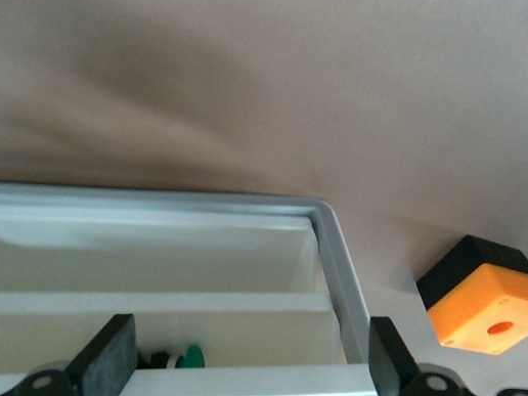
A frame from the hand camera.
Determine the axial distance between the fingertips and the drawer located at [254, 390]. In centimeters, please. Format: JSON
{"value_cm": 0.7}

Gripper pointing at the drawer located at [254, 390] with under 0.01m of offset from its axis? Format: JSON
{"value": false}

